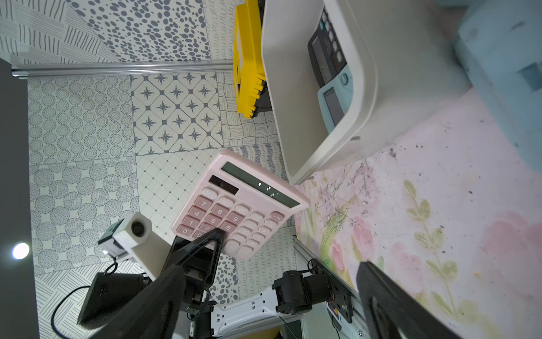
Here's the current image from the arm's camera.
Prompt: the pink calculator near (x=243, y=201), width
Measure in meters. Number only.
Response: 0.113

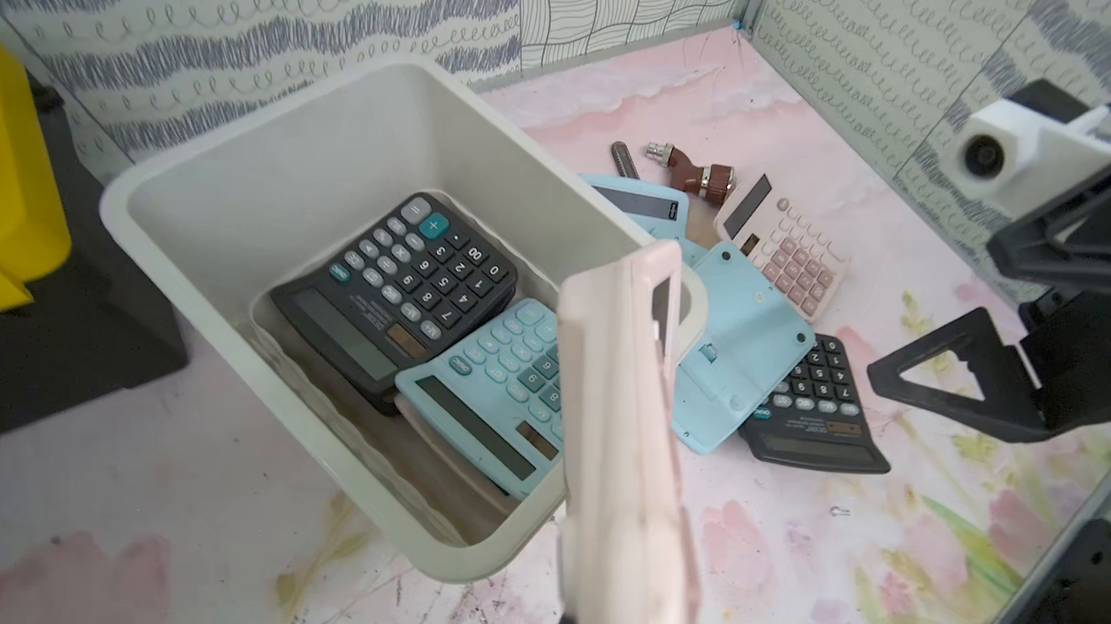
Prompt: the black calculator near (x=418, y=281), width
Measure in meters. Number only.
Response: 0.145

